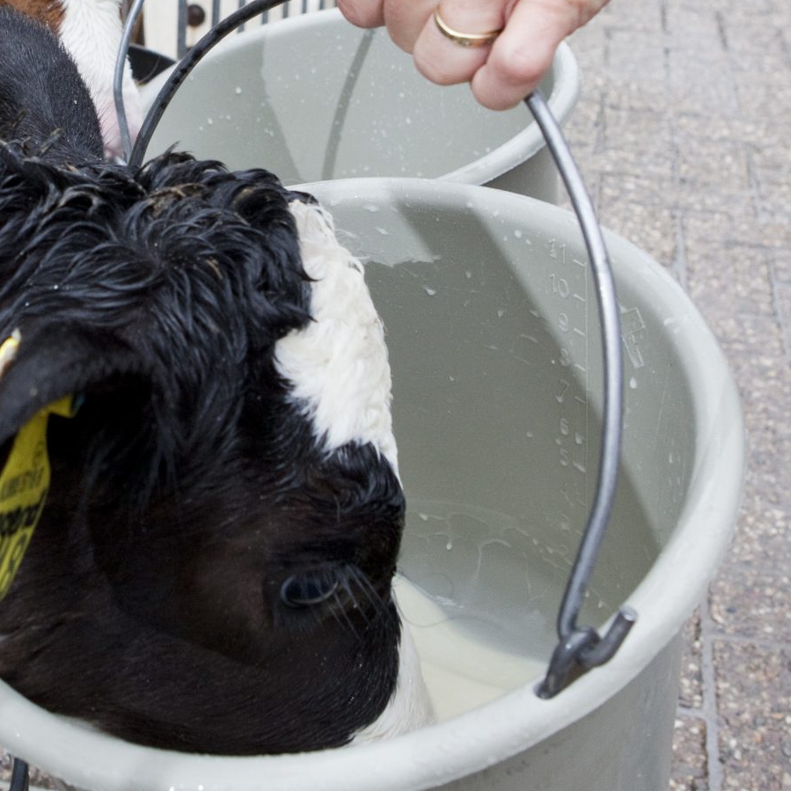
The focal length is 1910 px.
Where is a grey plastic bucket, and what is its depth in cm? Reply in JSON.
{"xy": [353, 110], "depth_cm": 150.2}
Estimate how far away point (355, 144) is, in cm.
151.9
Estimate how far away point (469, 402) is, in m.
1.22
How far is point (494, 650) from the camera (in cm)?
124.2
